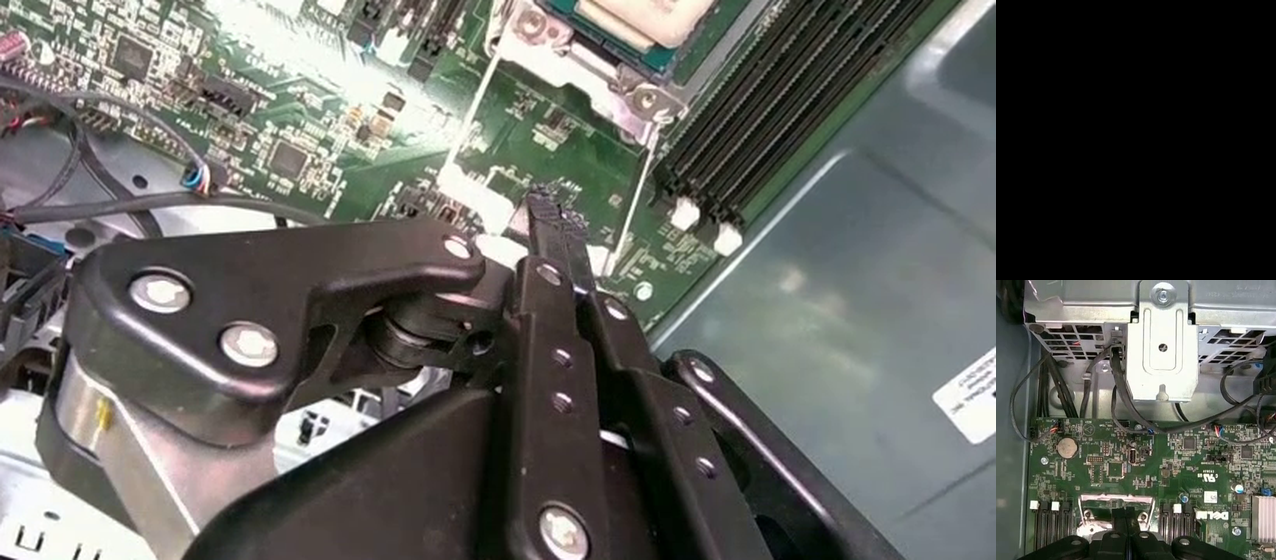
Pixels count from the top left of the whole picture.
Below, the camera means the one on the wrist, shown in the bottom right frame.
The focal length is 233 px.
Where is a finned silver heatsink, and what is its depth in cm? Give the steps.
Location: (1275, 516)
Endpoints: (1274, 497), (1274, 543)
Apparent span = 543 - 497 = 46 px
True span ≈ 4.4 cm
Distance = focal length × true span / apparent span = 233 × 4.4 / 46 = 22.3 cm
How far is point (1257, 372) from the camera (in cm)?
24.9
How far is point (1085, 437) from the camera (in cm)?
23.6
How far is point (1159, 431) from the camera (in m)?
0.212
